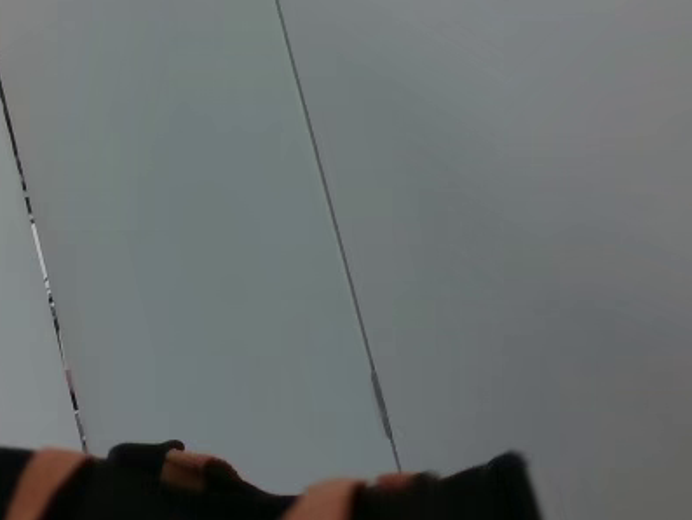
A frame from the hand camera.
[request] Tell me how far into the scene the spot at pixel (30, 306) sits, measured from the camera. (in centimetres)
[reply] 100.7 cm
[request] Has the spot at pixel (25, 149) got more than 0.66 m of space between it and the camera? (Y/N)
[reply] Y
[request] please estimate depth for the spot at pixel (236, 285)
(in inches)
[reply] 32.9 in
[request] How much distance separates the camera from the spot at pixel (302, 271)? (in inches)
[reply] 30.8 in
